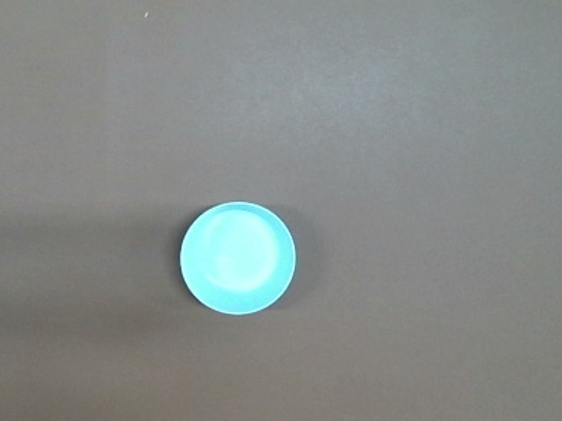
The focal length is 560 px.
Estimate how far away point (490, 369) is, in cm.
64.5
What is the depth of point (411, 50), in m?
0.578
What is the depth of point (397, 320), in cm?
63.7
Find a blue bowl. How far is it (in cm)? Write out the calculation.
Location: (238, 247)
Endpoints: (180, 258), (295, 258)
Span in the image = 295 − 180 = 115 px
True span ≈ 12.3 cm
Depth = focal length × true span ÷ span in the image = 560 × 12.3 ÷ 115 = 59.9 cm
